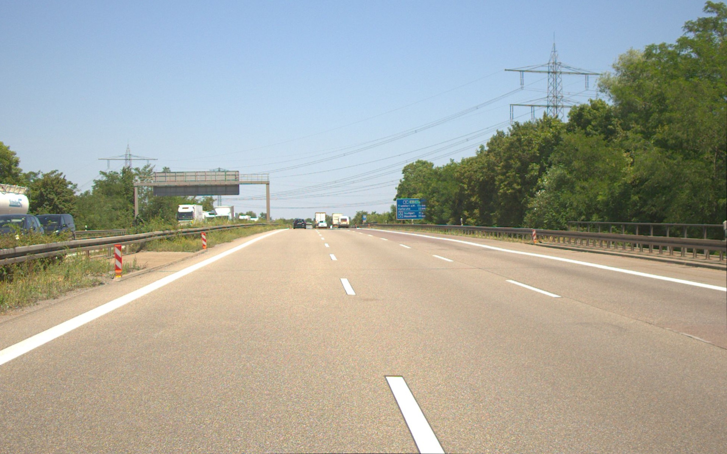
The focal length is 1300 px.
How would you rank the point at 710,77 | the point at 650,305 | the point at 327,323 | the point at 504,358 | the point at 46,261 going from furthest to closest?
the point at 710,77, the point at 46,261, the point at 650,305, the point at 327,323, the point at 504,358

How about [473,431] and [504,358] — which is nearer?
[473,431]

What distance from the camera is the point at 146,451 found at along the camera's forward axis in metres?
8.21

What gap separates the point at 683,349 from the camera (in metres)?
14.6

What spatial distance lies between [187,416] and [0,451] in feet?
5.58

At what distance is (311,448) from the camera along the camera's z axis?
8281mm

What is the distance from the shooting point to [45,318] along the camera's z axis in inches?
707

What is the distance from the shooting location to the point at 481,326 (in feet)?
56.3

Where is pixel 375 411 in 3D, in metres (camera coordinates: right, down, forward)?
(0.11, 1.42, 9.80)

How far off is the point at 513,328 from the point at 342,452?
913cm

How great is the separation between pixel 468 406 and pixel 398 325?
275 inches

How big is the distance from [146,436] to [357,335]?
733 cm

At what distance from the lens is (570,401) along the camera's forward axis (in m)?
10.5

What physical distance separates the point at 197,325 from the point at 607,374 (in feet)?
21.5

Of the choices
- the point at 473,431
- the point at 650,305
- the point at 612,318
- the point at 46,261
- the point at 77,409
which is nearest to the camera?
the point at 473,431

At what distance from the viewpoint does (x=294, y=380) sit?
11.6 m

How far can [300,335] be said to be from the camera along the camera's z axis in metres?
15.7

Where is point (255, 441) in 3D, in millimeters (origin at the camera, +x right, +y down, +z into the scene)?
(-693, 1430, 8517)

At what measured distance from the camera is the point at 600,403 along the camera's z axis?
10395 mm

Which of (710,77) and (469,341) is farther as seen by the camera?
(710,77)

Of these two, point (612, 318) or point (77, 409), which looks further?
point (612, 318)

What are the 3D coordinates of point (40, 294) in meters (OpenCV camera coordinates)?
(-5.51, 1.24, 22.29)

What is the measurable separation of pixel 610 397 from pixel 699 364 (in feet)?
8.94
